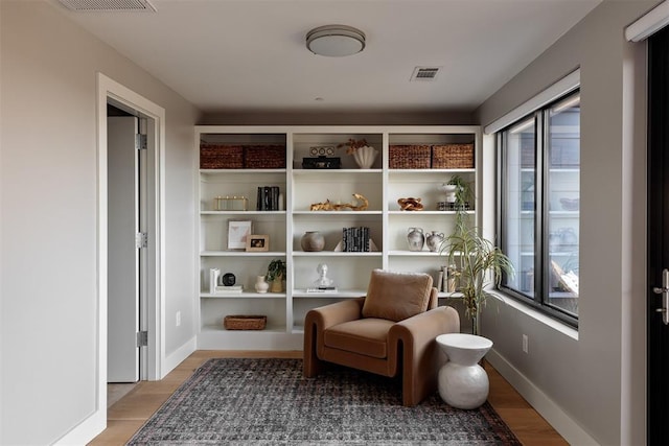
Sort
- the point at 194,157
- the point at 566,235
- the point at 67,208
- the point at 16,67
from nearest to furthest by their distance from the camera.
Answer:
the point at 16,67 < the point at 67,208 < the point at 566,235 < the point at 194,157

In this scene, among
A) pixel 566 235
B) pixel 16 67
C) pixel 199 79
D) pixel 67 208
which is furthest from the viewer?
pixel 199 79

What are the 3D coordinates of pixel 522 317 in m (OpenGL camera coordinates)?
(1.36, -0.68, -3.30)

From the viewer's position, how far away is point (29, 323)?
2152 mm

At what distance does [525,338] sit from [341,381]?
4.63ft

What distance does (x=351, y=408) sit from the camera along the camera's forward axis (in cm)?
306

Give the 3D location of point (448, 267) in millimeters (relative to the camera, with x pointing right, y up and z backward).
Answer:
(1131, -444, -4484)

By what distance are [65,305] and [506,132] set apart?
11.9ft

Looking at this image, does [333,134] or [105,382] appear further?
[333,134]

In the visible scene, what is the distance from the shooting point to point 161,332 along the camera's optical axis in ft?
12.0

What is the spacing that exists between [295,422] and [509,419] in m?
1.37

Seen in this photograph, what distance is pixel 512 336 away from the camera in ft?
11.5

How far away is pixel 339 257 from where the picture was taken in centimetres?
481

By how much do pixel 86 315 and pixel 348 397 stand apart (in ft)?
5.93

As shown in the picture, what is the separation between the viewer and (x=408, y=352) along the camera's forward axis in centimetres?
307

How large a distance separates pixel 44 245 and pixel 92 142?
0.72 meters

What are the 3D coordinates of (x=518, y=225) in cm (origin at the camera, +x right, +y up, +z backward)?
(152, -2, -375)

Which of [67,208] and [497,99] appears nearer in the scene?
[67,208]

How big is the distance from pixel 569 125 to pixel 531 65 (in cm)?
56

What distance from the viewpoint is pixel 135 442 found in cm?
262

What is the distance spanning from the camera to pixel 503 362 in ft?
12.0

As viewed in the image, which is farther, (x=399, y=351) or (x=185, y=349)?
(x=185, y=349)

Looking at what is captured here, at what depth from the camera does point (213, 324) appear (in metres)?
4.82
